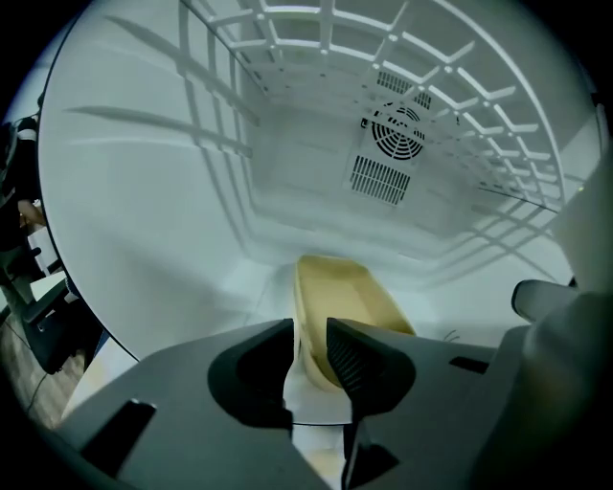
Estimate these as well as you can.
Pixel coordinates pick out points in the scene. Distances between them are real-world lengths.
So how far is the spot at pixel 205,159 from the spot at pixel 179,197? Tell me briefly.
About 1.5 inches, straight-line.
Give me the range from the camera to the spot at pixel 235,127. Tell me briefly.
About 4.2 inches from the camera.
So how far away from us is the spot at pixel 296,134 in this picture? Tell me briefly.
The camera is 6.6 inches from the spot at pixel 296,134.
Work out whether the fan vent located at 397,130 or the spot at pixel 182,285 is the more distant one. Tell me briefly.
The more distant is the fan vent located at 397,130.
What distance is there between the fan vent located at 397,130 and the spot at pixel 249,213? Tell me briefly.
Roughly 9.5 inches.
In this picture, how far from the camera is the spot at pixel 179,197? Tell me briefly.
Close to 3.1 inches.
From the spot at pixel 296,134, how far is the spot at pixel 294,159? Tell me briefly.
I'd say 1.4 inches.
farther from camera: the spot at pixel 294,159 than the spot at pixel 205,159? Answer yes or no.
yes
